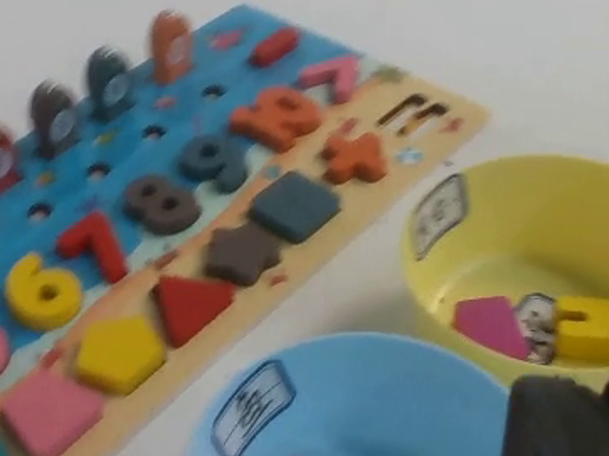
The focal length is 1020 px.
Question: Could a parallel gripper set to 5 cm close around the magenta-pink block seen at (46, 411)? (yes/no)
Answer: yes

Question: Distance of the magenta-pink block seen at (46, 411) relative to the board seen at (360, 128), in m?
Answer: I get 0.235 m.

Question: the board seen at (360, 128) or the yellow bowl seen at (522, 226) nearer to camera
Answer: Pretty sure it's the yellow bowl.

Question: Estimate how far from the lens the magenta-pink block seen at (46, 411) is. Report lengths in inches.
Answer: Estimated at 16.5 in.

